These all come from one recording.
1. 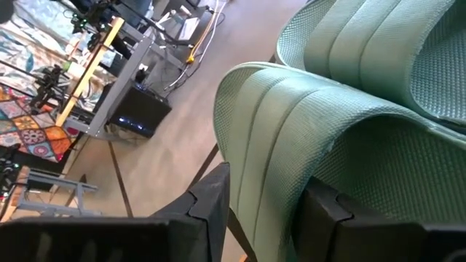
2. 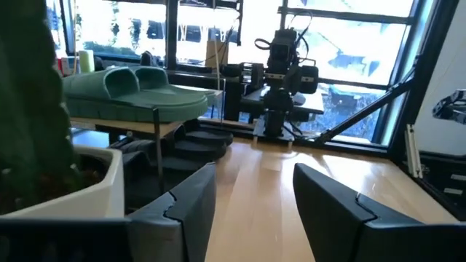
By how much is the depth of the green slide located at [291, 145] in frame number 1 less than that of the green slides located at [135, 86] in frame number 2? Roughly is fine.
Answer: 12 in.
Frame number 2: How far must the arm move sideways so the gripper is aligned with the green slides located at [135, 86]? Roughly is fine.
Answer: 7 in to the left.
